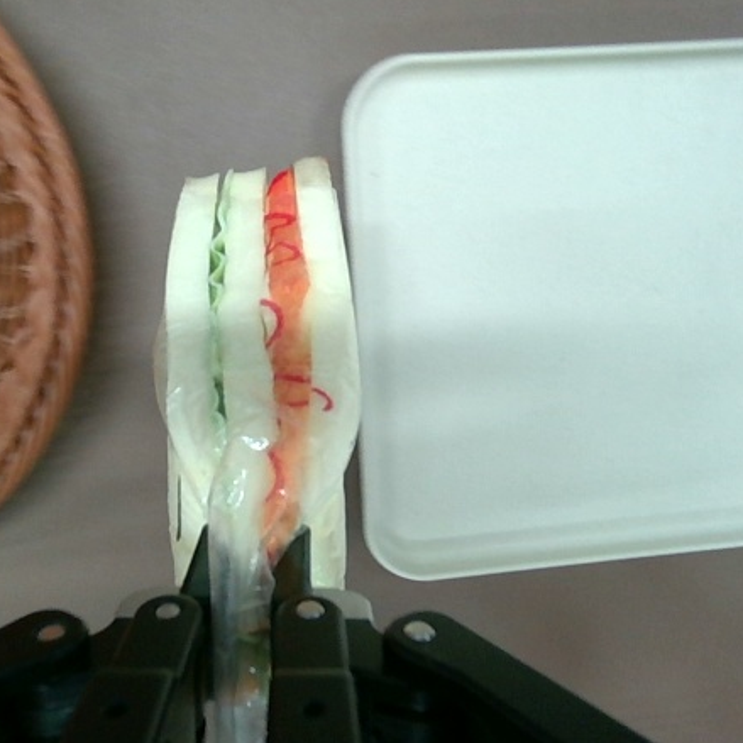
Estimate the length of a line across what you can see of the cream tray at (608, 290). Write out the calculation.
Physical size ~ 27.1 cm
Opposite edges: (591, 47), (616, 560)
Size in the image = sqrt((616 - 591)**2 + (560 - 47)**2) = 514 px
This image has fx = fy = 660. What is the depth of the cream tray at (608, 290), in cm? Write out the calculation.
Depth = focal length * physical size / size in the image = 660 * 27.1 / 514 = 34.8 cm
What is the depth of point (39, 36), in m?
0.297
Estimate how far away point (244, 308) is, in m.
0.165
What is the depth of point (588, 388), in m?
0.349
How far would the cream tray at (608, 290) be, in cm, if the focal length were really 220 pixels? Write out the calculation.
Depth = focal length * physical size / size in the image = 220 * 27.1 / 514 = 11.6 cm
